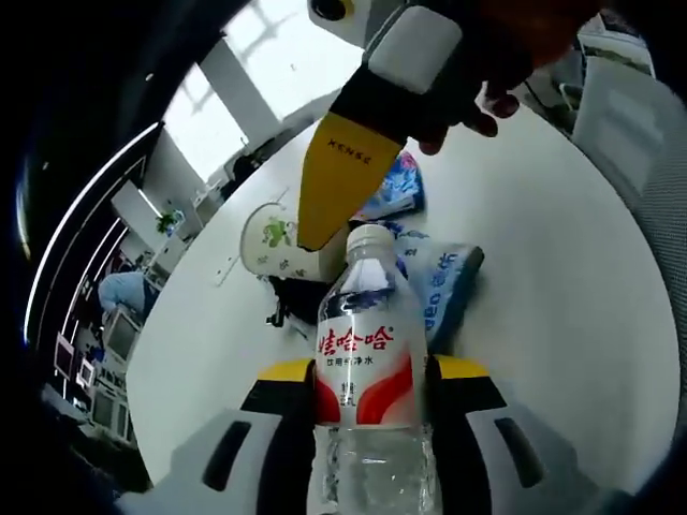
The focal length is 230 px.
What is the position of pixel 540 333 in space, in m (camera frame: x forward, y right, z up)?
(0.107, 0.109, -0.043)

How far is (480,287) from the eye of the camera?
14.9 cm

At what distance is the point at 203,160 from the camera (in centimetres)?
293.3

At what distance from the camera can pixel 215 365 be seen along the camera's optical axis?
21.2 centimetres

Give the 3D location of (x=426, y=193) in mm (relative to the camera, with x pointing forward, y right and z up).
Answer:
(246, 69, 81)

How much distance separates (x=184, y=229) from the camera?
7.284 feet

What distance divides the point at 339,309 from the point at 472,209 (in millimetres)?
169

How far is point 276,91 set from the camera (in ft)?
6.431

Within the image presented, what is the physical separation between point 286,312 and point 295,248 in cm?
6.4

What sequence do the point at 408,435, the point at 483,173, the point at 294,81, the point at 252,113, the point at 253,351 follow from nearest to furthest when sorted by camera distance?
1. the point at 408,435
2. the point at 253,351
3. the point at 483,173
4. the point at 294,81
5. the point at 252,113

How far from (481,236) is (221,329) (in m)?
0.322

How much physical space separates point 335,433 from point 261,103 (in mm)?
3167

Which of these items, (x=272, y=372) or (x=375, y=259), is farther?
(x=375, y=259)

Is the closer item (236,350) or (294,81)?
(236,350)

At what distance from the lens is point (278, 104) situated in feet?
6.906

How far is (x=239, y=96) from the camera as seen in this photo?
6.480ft

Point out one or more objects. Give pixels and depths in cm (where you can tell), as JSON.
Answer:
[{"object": "blue packet", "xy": [396, 195], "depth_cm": 23.0}, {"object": "clear water bottle", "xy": [368, 354]}, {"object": "paper cup", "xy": [268, 238], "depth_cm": 16.7}, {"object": "grey chair", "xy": [633, 160]}, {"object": "tissue pack", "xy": [438, 284], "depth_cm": 14.9}, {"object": "white round table", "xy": [537, 268], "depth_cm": 13.3}]

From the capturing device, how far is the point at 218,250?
0.459 metres
